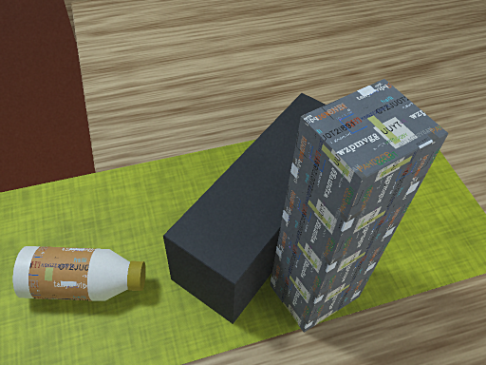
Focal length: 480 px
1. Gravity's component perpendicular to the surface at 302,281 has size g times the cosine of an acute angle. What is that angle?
90 deg.
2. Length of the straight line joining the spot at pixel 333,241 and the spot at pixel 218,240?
5.1 in.
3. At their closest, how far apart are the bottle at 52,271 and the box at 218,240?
1.0 in.
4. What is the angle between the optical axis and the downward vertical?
37 deg.
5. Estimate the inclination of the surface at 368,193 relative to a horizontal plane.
90 deg.
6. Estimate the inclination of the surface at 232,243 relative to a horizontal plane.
0 deg.
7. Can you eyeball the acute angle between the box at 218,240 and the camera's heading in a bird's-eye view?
33 deg.
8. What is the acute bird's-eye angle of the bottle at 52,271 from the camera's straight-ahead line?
89 deg.
